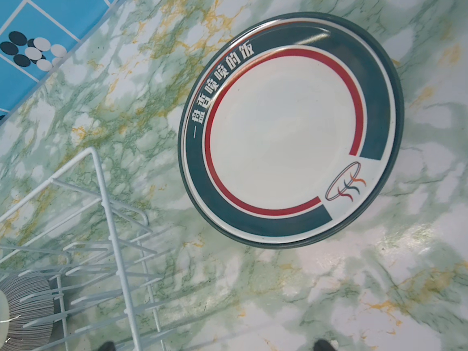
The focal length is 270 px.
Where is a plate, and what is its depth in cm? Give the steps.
Pixel: (290, 131)
Opposite edges: (195, 82), (387, 177)
Size in the image = √((387 - 195)² + (177 - 82)²) = 214 px
Physical size ≈ 19.5 cm
Depth = focal length · physical size / size in the image = 270 · 19.5 / 214 = 24.6 cm
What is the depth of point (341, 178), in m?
0.213
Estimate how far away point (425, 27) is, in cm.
22.5
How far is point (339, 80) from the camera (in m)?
0.224
